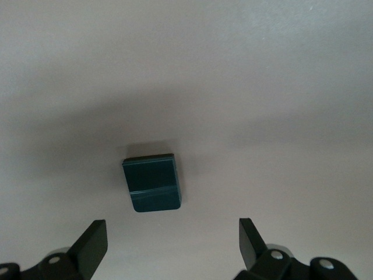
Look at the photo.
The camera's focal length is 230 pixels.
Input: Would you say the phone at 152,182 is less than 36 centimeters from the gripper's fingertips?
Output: yes
